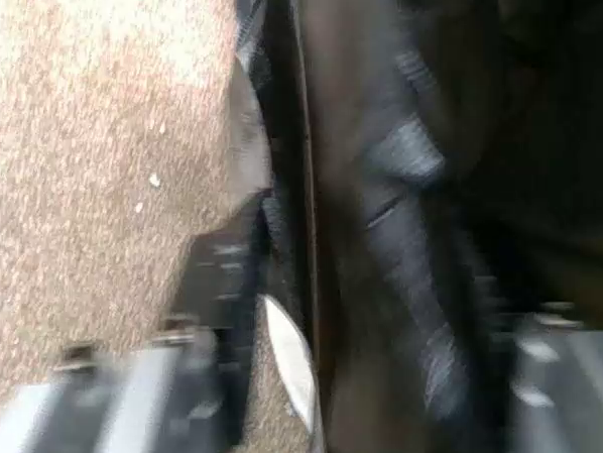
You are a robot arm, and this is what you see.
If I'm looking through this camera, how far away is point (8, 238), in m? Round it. 0.30 meters from the camera.
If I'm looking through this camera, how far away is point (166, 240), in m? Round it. 0.33 meters from the camera.
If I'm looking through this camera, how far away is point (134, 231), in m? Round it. 0.32 meters from the camera.
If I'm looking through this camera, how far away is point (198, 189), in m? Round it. 0.34 meters from the camera.
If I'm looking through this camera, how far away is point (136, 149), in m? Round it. 0.34 meters from the camera.
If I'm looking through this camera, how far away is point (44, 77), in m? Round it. 0.32 meters from the camera.
